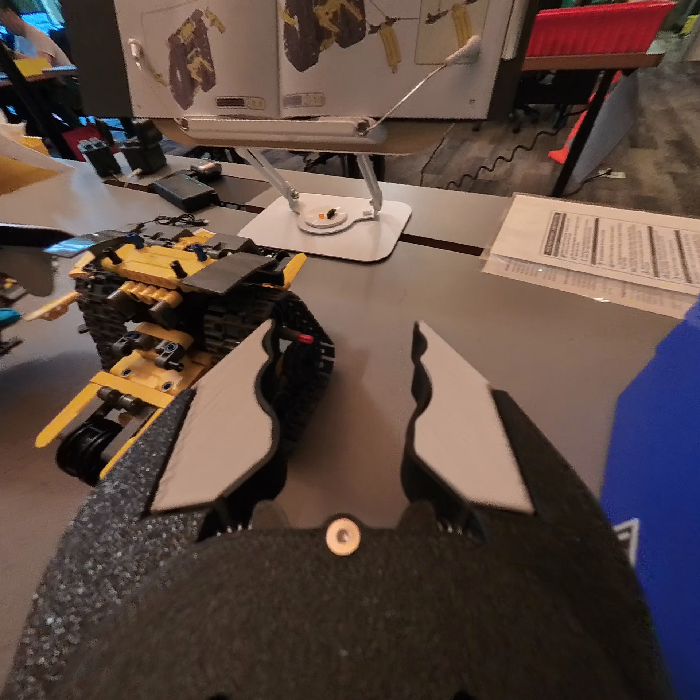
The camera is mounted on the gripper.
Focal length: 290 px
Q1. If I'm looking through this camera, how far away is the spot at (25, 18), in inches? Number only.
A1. 155.1

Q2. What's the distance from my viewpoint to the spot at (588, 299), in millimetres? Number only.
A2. 295

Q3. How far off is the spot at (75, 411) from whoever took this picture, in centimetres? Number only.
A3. 16.2

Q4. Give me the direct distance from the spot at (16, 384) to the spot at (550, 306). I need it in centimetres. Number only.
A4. 51.4

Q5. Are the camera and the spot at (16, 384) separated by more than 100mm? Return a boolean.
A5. True

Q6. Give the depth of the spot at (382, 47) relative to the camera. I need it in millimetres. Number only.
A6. 222

